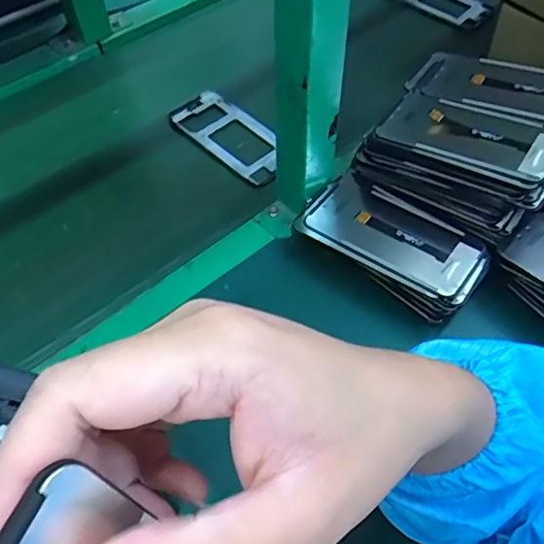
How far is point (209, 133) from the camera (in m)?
0.635
